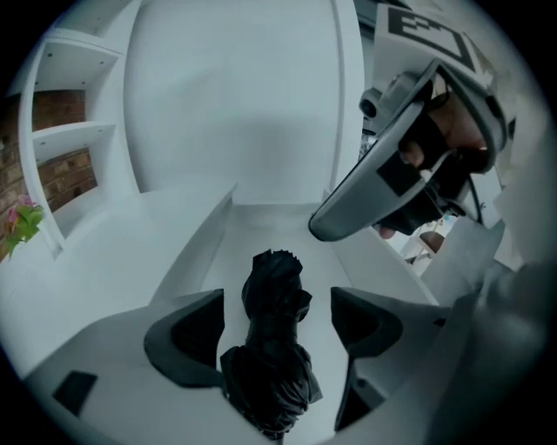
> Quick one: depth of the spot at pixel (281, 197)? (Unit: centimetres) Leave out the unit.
56.8
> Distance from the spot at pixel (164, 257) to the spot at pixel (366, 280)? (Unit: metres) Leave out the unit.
0.296
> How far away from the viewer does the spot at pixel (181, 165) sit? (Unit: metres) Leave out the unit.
0.454
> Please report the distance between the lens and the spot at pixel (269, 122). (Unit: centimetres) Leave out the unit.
41.1
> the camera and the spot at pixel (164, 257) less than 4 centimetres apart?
Nope
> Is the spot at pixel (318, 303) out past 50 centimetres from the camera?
Nope
